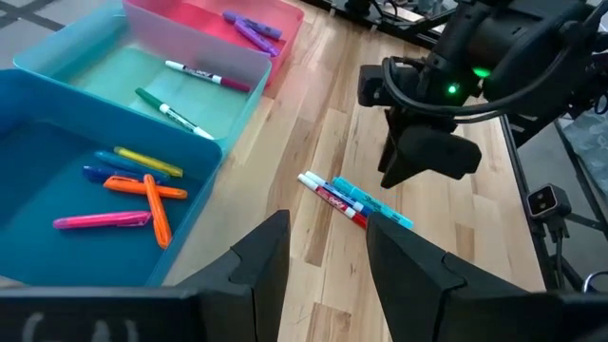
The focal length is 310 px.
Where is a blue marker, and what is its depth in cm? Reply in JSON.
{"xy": [343, 185], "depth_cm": 41.9}
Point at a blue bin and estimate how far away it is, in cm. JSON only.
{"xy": [60, 124], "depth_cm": 37.2}
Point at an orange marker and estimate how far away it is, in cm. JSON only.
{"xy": [161, 223], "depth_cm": 32.9}
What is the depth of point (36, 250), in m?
0.29
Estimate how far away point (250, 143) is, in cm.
43.8
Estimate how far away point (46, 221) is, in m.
0.31
